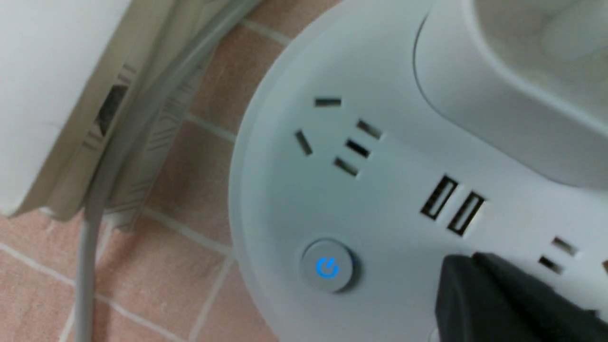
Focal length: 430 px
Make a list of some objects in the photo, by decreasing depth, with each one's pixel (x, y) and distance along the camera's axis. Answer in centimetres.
grey cable: [142, 112], 14.9 cm
round white power strip: [340, 141], 12.5 cm

